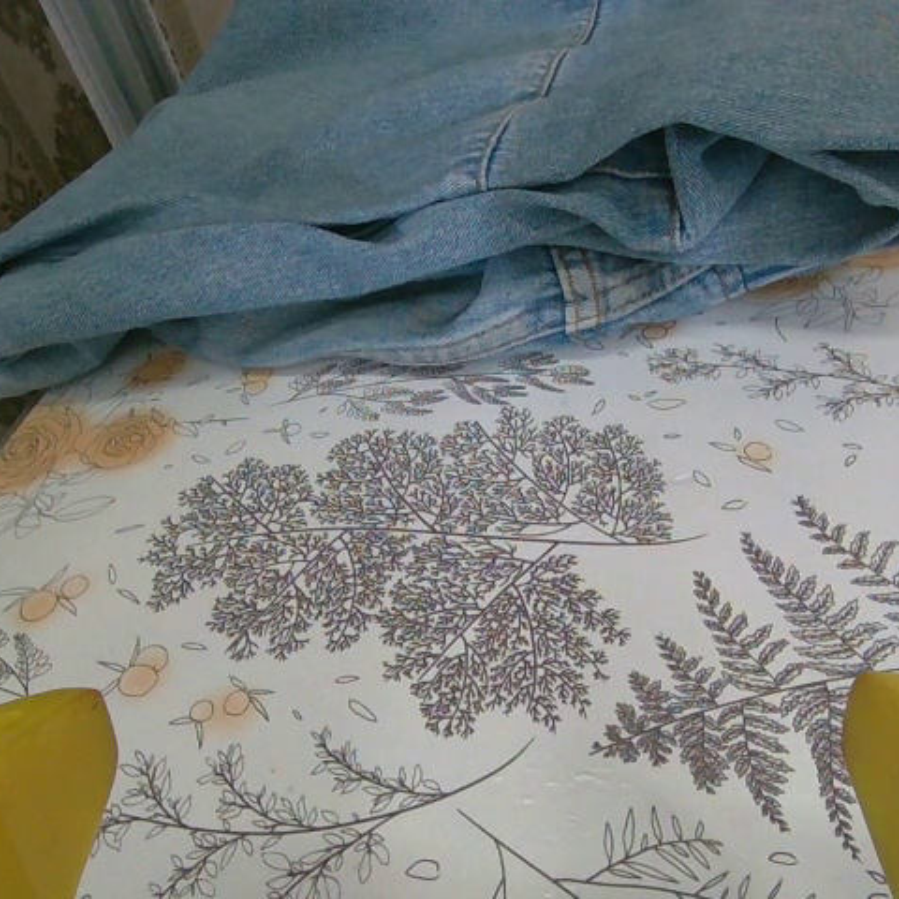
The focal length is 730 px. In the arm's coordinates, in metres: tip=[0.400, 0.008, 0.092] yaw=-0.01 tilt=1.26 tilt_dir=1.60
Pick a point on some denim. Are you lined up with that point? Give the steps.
Denim: at (411, 182)
Spot straight below the gripper: (525, 886)
Error right in the picture: about -0.018 m
Error up in the picture: about 0.188 m
Picture right, in the arm's axes = (cos(yaw), sin(yaw)) = (cos(-0.01), sin(-0.01)) = (1.000, -0.010)
Picture up, in the arm's axes = (-sin(yaw), cos(yaw)) = (0.010, 1.000)
Move = error right * picture right + error up * picture up = -0.018 * (1.000, -0.010) + 0.188 * (0.010, 1.000) = (-0.016, 0.188) m
New position = tip + move = (0.400, 0.008) + (-0.016, 0.188) = (0.384, 0.196) m
Distance to move = sqrt((-0.016)^2 + 0.188^2) = 0.189 m
Lined up (within 0.02 m)? 0.189 >= 0.02, so no
